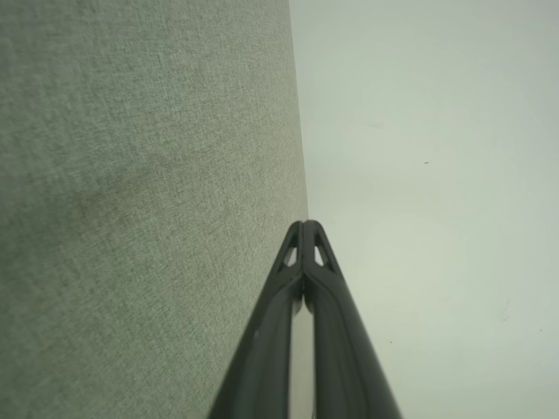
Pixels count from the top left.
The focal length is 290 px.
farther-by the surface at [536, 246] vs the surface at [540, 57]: 10.4 cm
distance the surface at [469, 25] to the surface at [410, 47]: 7.3 cm
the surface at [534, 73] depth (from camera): 32.0 cm
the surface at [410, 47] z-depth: 36.1 cm
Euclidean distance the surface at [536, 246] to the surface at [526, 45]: 30.1 cm
